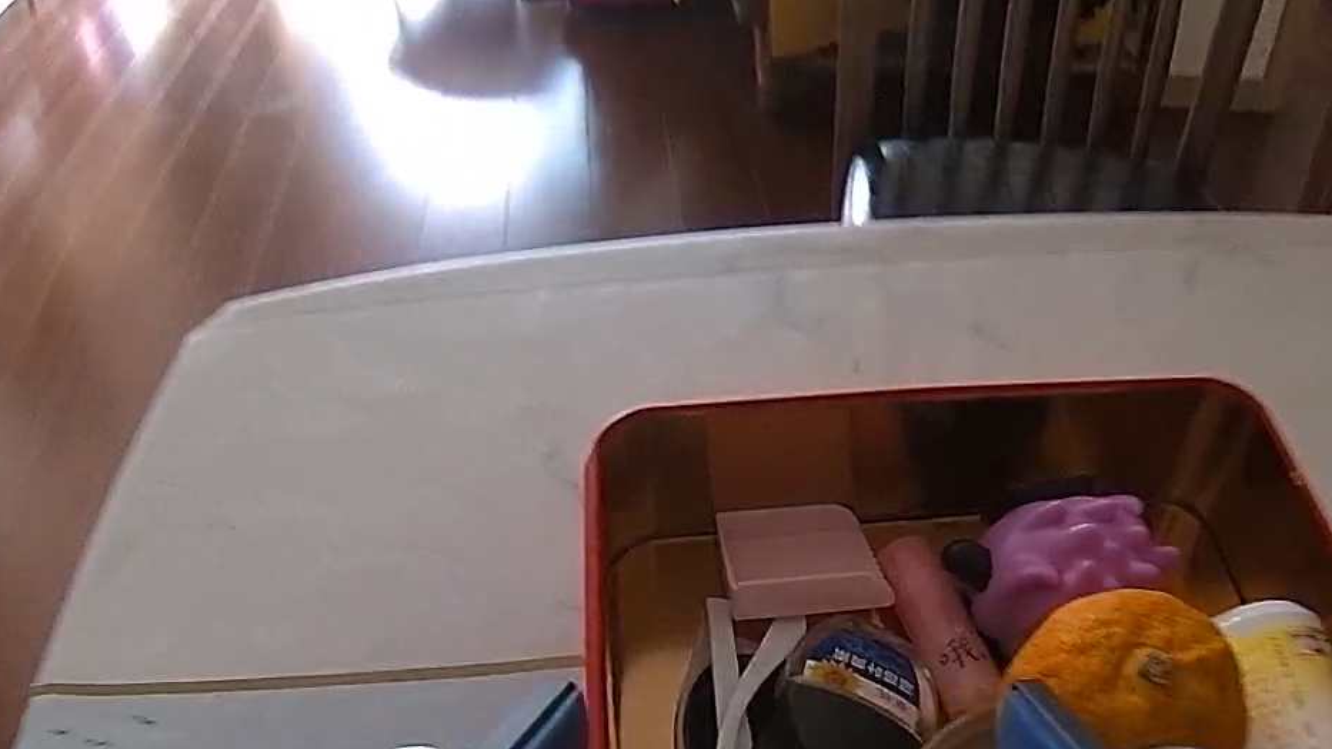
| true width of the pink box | 4.0 cm |
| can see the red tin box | yes |
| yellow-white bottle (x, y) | <1294, 689> |
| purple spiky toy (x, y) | <1072, 554> |
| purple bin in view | no |
